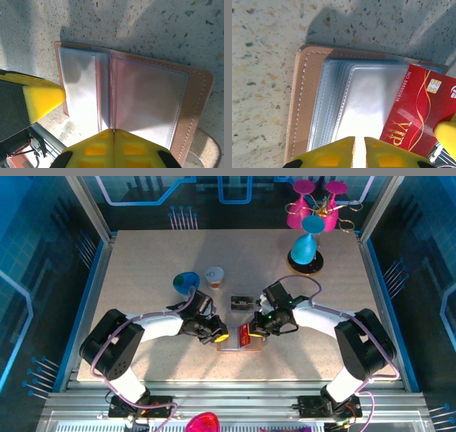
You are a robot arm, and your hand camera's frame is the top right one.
Compared with the jaws, the card holder near (307, 108) is off to the left.
From the end effector fingertips to the red card near (420, 108) it is 0.060 metres.
From the hand camera's perspective, the card holder near (307, 108) is offset from the gripper centerline by 0.028 metres up.
